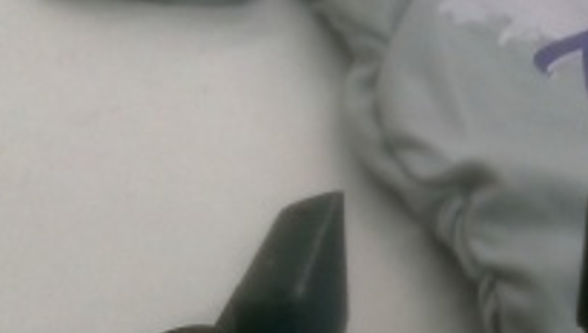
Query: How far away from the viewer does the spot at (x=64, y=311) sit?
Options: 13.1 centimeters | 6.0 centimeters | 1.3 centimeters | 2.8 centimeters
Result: 13.1 centimeters
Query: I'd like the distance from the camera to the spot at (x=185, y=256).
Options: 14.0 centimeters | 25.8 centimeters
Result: 14.0 centimeters
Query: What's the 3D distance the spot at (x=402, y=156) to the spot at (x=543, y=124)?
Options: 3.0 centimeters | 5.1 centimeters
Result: 5.1 centimeters
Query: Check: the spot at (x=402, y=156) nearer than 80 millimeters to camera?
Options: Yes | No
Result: No
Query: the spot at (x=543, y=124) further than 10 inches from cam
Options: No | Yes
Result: No
